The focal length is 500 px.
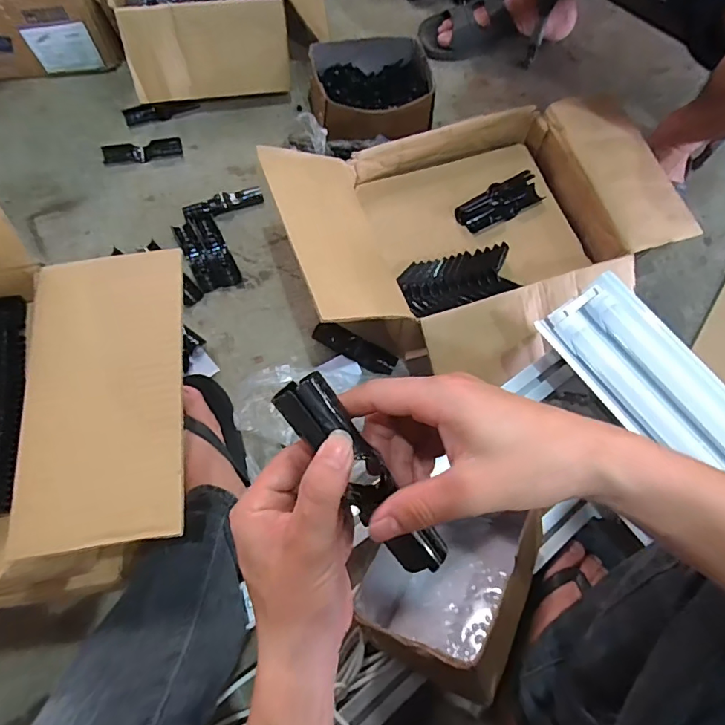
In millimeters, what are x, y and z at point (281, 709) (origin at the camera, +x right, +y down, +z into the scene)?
(-41, 175, 250)

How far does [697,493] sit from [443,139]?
65.4 cm

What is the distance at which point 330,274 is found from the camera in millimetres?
584

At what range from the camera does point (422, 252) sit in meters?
0.713

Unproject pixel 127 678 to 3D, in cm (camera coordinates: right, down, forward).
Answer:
(-16.6, 22.3, 35.1)

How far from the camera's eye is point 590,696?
1.514ft

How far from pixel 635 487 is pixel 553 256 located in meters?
0.557

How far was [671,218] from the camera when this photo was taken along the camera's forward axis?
729mm

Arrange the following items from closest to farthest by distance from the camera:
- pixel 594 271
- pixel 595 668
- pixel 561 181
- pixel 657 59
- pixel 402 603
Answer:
pixel 595 668 → pixel 402 603 → pixel 594 271 → pixel 561 181 → pixel 657 59

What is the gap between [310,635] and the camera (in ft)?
0.850

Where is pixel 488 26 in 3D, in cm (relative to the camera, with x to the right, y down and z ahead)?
(24.7, -65.9, 97.4)

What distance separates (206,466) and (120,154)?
0.589 metres

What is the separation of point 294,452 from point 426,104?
0.766 metres

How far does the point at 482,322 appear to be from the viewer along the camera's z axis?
0.630m

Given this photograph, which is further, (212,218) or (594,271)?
(212,218)

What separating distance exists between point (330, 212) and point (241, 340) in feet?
0.797

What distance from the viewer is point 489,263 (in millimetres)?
690

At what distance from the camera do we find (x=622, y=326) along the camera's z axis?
21.71 inches

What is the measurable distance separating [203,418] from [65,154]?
0.539m

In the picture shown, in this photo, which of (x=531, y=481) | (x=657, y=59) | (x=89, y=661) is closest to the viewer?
(x=531, y=481)

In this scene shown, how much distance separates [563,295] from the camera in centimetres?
66.1

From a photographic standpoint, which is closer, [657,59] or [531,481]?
[531,481]

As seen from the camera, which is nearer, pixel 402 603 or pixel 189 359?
pixel 402 603
